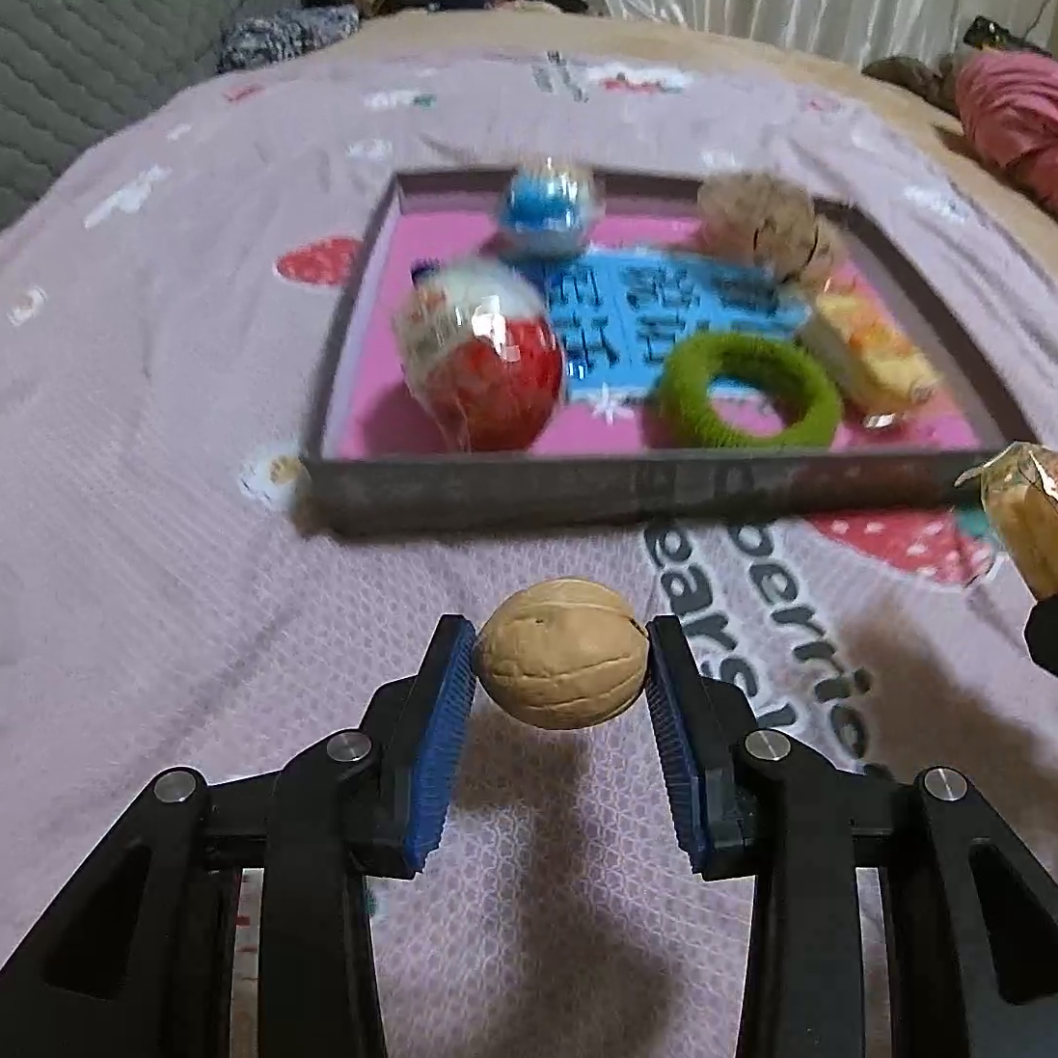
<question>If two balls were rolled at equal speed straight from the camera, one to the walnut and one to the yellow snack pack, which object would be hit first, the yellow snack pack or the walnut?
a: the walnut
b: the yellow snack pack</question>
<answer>a</answer>
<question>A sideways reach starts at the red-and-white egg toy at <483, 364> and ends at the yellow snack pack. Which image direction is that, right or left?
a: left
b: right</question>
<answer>b</answer>
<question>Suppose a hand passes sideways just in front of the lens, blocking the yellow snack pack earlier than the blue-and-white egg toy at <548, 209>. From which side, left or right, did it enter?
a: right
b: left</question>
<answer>a</answer>
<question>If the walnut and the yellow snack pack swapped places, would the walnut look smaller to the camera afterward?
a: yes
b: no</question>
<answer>a</answer>
